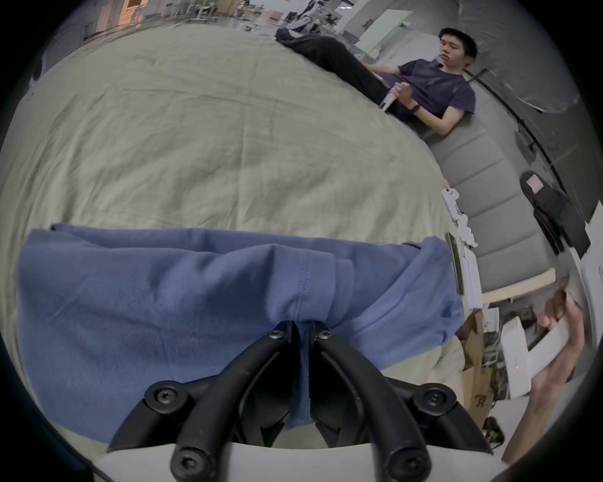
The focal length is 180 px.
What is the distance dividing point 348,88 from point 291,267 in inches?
25.15

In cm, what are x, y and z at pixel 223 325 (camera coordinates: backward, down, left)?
(-9.7, 5.1, 4.8)

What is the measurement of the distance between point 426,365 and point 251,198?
0.316 meters

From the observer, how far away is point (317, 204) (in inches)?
6.75

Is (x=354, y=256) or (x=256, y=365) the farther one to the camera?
(x=354, y=256)

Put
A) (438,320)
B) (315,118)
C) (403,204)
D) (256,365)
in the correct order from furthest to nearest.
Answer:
1. (403,204)
2. (315,118)
3. (438,320)
4. (256,365)

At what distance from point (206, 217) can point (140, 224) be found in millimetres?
48

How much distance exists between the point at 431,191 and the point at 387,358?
1.607 feet

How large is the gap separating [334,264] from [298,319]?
0.145 ft

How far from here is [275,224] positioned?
14.1cm

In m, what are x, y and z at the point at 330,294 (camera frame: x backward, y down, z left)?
(-0.114, 0.035, -0.019)

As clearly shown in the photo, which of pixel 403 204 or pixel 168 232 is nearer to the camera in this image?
pixel 168 232

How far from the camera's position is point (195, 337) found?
0.290 ft

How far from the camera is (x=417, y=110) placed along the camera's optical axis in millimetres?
546

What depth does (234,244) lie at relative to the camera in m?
0.117

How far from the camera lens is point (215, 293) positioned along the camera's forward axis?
0.092 m

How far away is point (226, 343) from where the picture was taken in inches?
3.80

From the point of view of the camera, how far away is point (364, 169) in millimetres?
249

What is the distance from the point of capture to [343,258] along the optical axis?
0.446 feet

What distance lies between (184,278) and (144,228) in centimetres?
4.7

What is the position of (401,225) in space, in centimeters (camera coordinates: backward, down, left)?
(-25.0, -2.4, -15.1)

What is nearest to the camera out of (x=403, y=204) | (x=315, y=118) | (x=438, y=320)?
(x=438, y=320)
